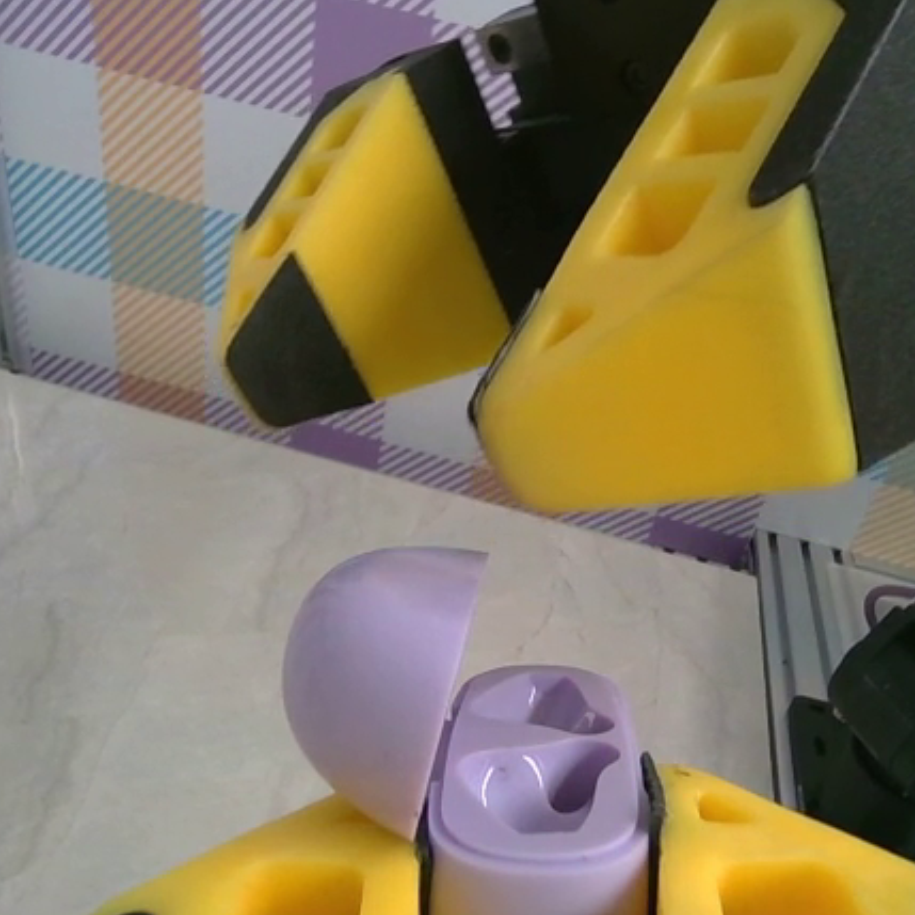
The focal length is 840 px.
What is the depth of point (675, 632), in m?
0.615
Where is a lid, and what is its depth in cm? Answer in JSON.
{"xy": [376, 675], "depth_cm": 6.8}
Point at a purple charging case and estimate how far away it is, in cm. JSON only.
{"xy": [530, 824], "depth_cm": 7.5}
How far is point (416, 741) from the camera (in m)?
0.066
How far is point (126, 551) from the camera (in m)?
0.568
